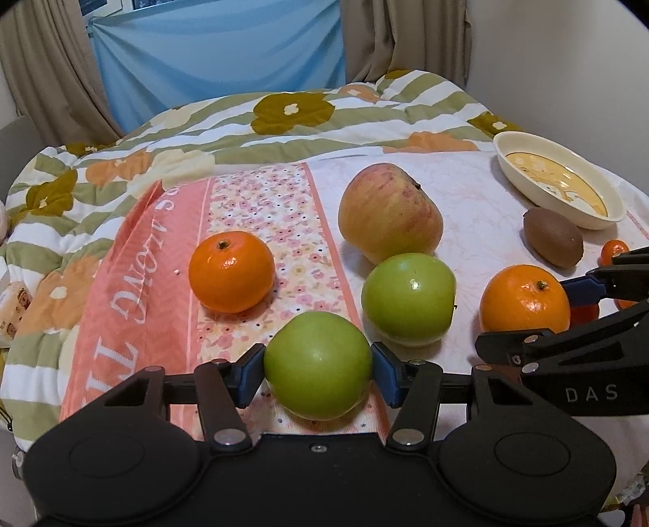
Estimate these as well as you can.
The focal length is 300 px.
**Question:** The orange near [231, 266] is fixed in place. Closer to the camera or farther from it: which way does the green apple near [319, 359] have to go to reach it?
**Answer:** farther

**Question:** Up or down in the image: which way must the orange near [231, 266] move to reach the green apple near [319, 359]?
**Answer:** down

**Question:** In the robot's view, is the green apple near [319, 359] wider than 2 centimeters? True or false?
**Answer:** true

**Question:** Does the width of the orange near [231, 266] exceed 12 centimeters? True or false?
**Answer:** false

